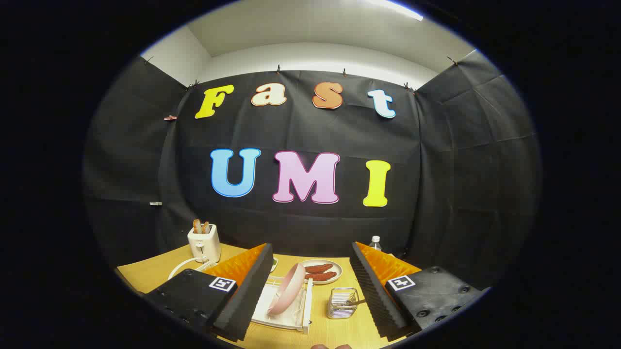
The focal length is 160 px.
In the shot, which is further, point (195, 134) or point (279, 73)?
point (279, 73)

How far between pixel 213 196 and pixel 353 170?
815 millimetres

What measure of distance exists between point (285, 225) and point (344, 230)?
32.3 cm

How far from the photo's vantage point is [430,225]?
0.774 m

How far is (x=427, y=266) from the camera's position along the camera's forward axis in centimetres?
67.8

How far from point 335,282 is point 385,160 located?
79.2 centimetres

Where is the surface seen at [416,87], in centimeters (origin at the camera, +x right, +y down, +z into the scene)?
(93.9, -97.9, 97.4)

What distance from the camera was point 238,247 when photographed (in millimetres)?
725

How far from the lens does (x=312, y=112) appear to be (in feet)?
2.833

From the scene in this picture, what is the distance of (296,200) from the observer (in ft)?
2.670

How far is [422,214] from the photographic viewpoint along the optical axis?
33.64 inches

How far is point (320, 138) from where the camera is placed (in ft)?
2.807

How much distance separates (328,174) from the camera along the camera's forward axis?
0.840 meters

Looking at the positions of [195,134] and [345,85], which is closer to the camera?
[195,134]

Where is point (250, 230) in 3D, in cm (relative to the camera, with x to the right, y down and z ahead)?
(-35.0, 31.1, 78.0)

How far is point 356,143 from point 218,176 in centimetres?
82.2

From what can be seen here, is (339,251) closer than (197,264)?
No
